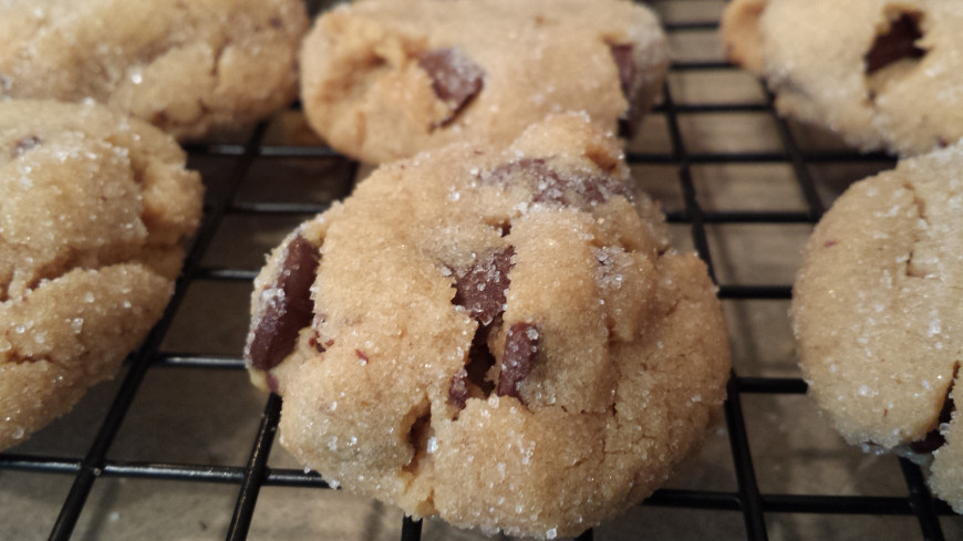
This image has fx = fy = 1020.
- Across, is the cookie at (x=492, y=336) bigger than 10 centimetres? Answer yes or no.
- No
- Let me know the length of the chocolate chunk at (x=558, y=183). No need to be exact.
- 2 centimetres
